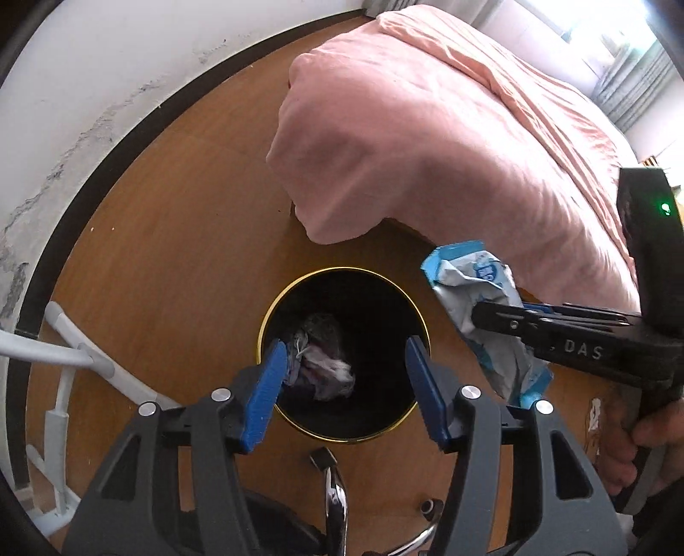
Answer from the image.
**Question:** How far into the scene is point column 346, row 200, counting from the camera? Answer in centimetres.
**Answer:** 33.7 cm.

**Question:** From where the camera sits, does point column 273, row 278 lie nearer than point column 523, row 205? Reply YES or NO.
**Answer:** NO.

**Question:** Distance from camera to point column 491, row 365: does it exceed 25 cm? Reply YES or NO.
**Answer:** NO.

